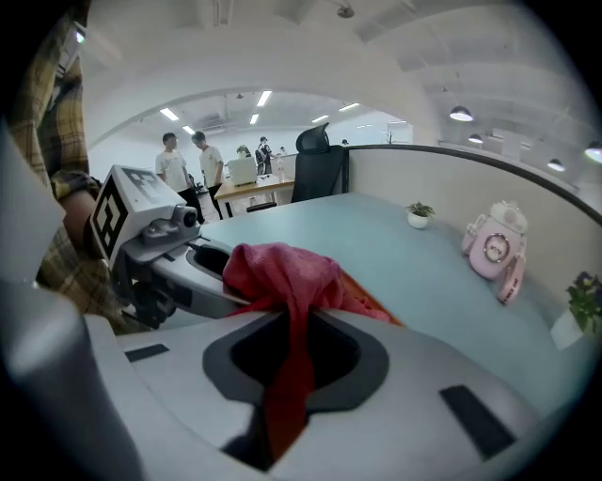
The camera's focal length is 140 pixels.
Input: Please tell me the depth of the pink-red knitted cloth located at [282, 271] as seen from the camera.
Output: 10.3 cm
Input: Please tell me the depth of pixel [190, 164] as seen from the camera.
Output: 393.4 cm
Input: Please tell me the depth of pixel [306, 285] as seen from the camera.
Output: 10.1 cm
Input: Please tell me the depth of pixel [372, 113] as seen from the camera.
Output: 351.3 cm
Input: Please tell me the depth of pixel [331, 159] as seen from the camera.
Output: 71.0 cm
Input: Please tell me the depth of pixel [378, 233] as seen from the camera.
Output: 36.0 cm
